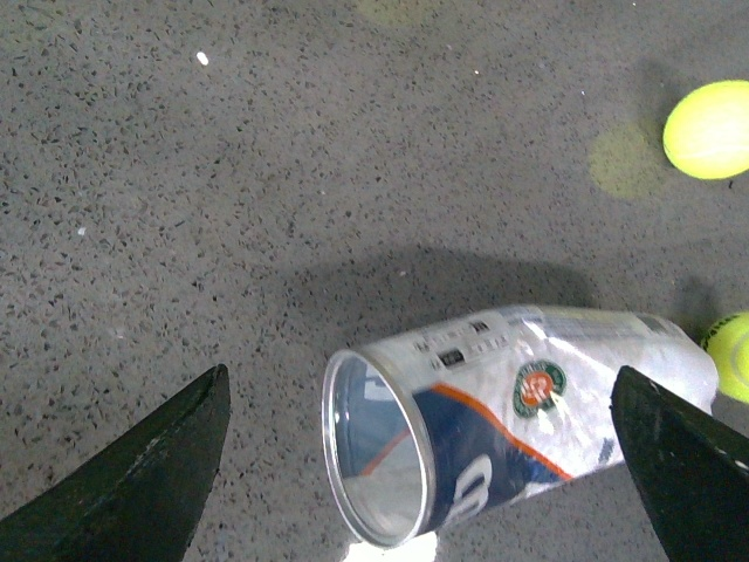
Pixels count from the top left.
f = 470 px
Would a gripper entering from the left border of the photo reach the tennis ball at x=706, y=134 sooner than one entering from the right border?

no

If a hook dragged the tennis ball horizontally until it reached the nearer side edge of the picture, would it move left or right?

right

